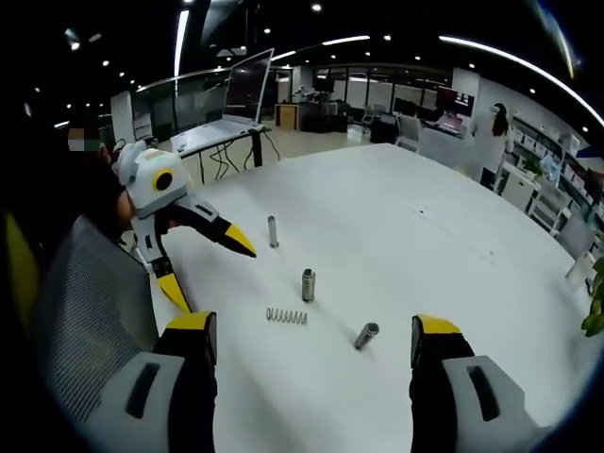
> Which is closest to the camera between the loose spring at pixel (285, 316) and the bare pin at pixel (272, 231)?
loose spring
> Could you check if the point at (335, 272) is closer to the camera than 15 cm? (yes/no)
no
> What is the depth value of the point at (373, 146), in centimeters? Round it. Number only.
93
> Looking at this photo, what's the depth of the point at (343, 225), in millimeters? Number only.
400
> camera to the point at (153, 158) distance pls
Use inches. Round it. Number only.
6
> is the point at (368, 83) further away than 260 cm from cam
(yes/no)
yes
